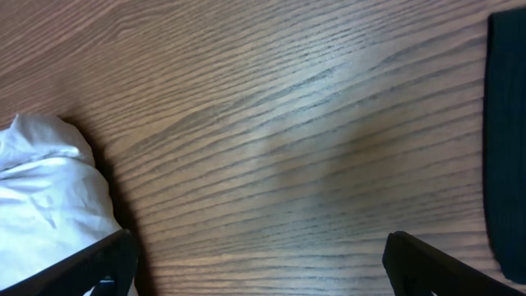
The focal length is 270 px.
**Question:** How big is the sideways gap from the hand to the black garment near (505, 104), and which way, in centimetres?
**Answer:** right by 14.2 cm

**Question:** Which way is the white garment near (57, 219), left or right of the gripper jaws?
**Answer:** left

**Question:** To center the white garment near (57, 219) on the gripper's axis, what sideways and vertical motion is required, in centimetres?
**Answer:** left by 16.3 cm / down by 7.0 cm

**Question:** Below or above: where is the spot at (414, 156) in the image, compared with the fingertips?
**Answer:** above

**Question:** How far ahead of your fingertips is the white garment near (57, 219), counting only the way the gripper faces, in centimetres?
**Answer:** approx. 9.6 cm

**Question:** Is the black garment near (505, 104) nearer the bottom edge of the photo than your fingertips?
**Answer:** no

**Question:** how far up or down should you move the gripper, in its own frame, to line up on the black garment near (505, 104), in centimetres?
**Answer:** up by 3.0 cm

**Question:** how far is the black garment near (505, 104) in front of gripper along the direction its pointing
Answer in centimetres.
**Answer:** approx. 8.0 cm

